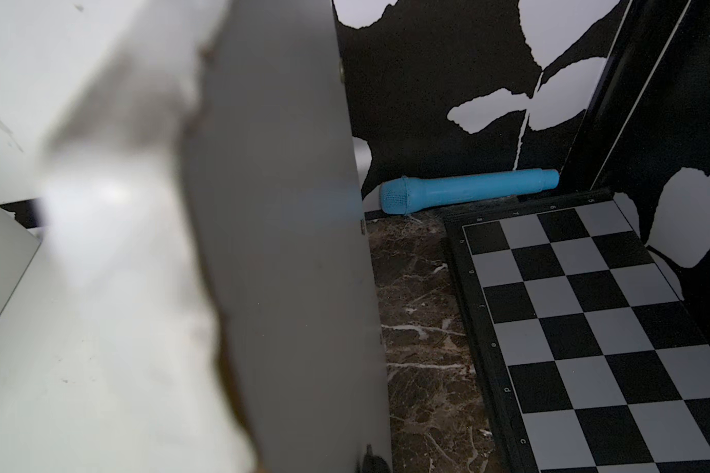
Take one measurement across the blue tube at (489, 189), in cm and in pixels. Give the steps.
Real size ≈ 23.5 cm
Opposite edges: (380, 196), (555, 186)
Apparent size = √((555 − 380)² + (196 − 186)²) = 175 px
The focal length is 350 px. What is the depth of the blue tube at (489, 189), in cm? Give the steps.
Distance = focal length × real size ÷ apparent size = 350 × 23.5 ÷ 175 = 47.0 cm
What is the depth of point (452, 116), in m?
0.410
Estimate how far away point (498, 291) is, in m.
0.352
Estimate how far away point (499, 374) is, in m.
0.312
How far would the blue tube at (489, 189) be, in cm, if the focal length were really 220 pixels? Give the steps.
Distance = focal length × real size ÷ apparent size = 220 × 23.5 ÷ 175 = 29.5 cm
